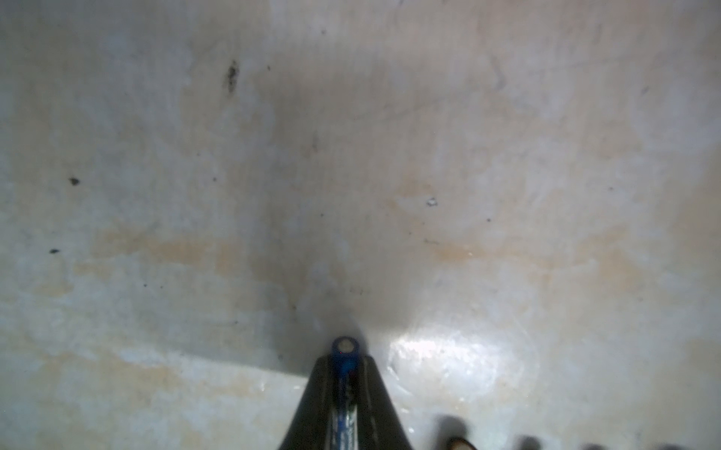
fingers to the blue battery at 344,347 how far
Roughly 0.9 cm.

